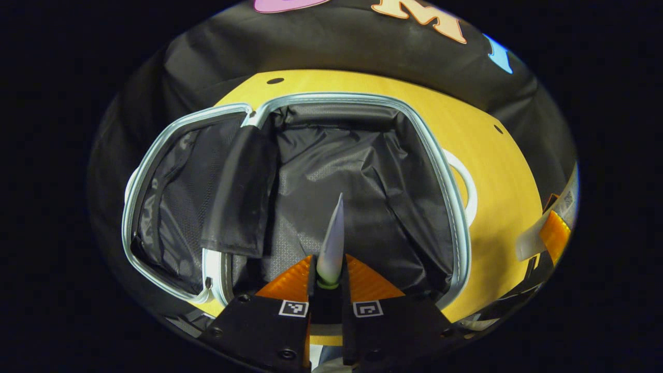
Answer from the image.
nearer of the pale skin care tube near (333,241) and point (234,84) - The pale skin care tube near (333,241)
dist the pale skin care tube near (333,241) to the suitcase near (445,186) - 5.3 in
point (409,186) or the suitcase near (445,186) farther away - Point (409,186)
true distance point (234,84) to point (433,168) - 29.2 in
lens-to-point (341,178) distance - 8.5 in
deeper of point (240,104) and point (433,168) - Point (240,104)
